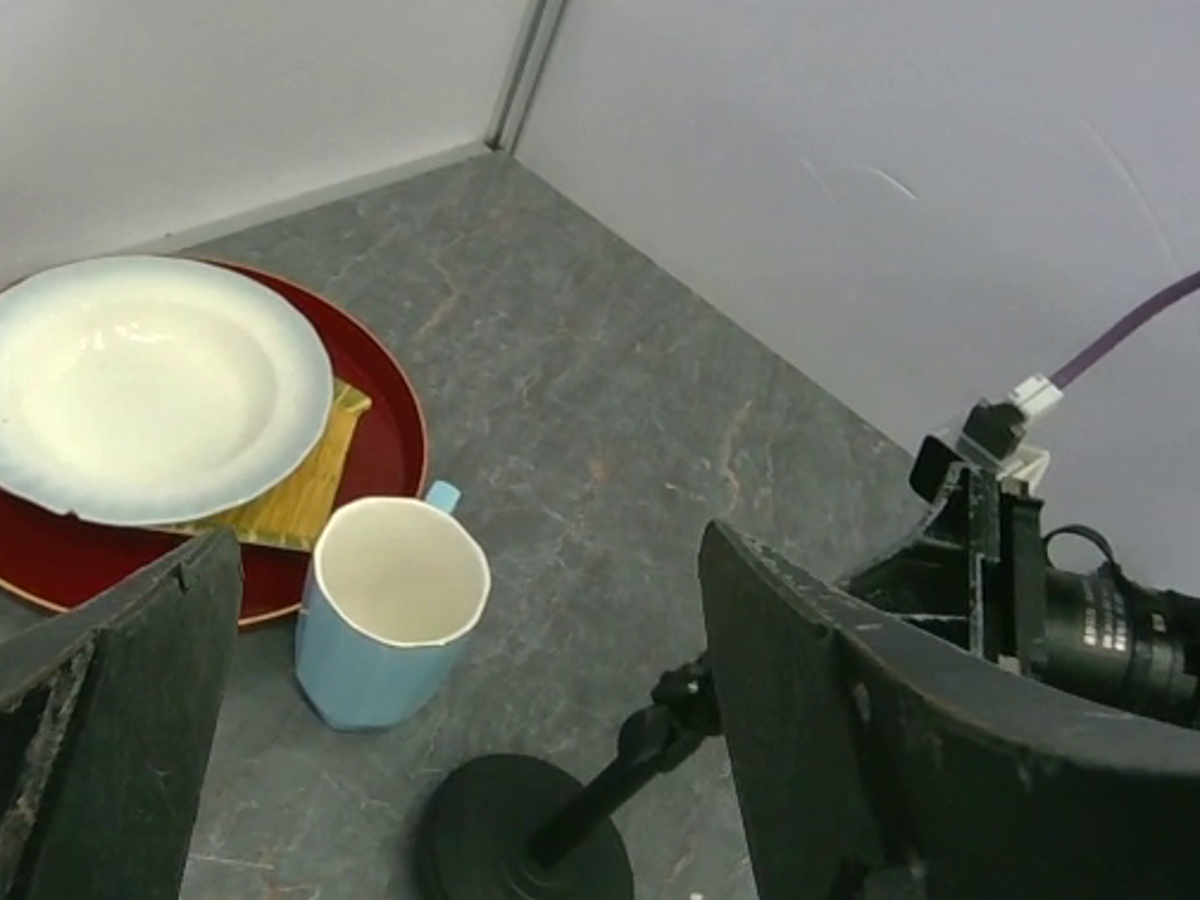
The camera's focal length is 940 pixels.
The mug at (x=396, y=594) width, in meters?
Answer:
about 0.08 m
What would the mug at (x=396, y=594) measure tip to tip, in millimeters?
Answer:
about 113 mm
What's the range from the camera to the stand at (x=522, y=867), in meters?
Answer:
about 0.44 m
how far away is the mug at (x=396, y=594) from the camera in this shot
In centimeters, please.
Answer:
about 42 cm
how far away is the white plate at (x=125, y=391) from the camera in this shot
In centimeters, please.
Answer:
about 55 cm
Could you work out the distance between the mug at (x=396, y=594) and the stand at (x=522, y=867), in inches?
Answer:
about 6 in
